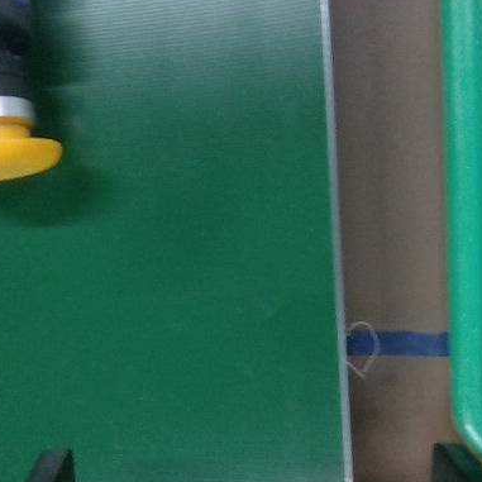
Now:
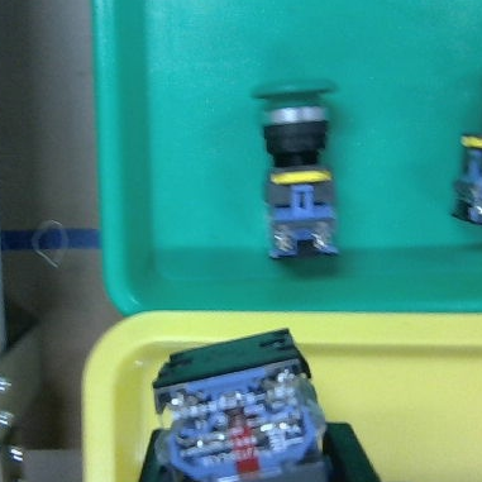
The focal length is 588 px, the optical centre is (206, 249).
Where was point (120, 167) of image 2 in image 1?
[479, 267]
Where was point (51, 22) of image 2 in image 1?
[367, 82]
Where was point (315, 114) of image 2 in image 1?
out of view
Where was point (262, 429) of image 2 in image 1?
out of view
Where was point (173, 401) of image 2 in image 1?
moved
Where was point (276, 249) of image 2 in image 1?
out of view
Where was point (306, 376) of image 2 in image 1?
out of view
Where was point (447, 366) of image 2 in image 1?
out of view
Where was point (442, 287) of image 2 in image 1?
out of view
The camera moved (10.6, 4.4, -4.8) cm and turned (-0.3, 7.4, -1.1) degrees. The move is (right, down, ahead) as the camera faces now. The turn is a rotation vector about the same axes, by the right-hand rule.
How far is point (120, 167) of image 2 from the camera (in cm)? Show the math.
Match in image 1: (479, 267)
Lens distortion: small
Without the rotation = (479, 267) rotated by (0.3, -7.4, 1.1) degrees = (391, 267)
Shift in x = 391 - 120 = 271 px
Pixels from centre = 391 - 206 = 185 px
Depth = (focal length * move right - pixels from centre * move ahead) / shift = (588 * 10.6 - 185 * (-4.8)) / 271 = (6232.8 - (-888)) / 271 = 7120.8 / 271 = 26.3 cm
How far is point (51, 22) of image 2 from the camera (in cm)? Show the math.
Match in image 1: (367, 82)
Lens distortion: small
Without the rotation = (367, 82) rotated by (0.3, -7.4, 1.1) degrees = (291, 85)
Shift in x = 291 - 51 = 240 px
Pixels from centre = 291 - 206 = 85 px
Depth = (focal length * move right - pixels from centre * move ahead) / shift = (588 * 10.6 - 85 * (-4.8)) / 240 = (6232.8 - (-408)) / 240 = 6640.8 / 240 = 27.7 cm
